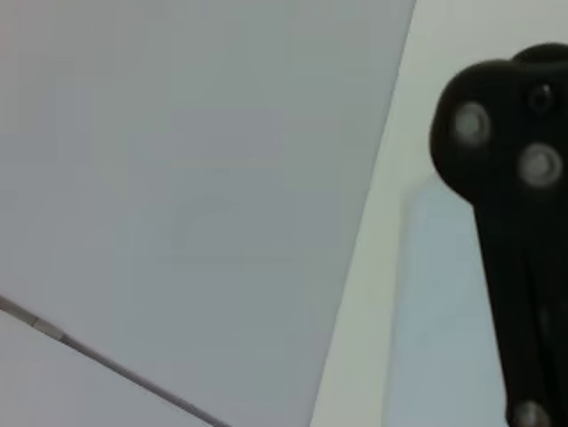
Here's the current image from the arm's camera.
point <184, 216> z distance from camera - 0.452 m
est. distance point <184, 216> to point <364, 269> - 0.100 m
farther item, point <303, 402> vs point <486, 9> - Point <486, 9>
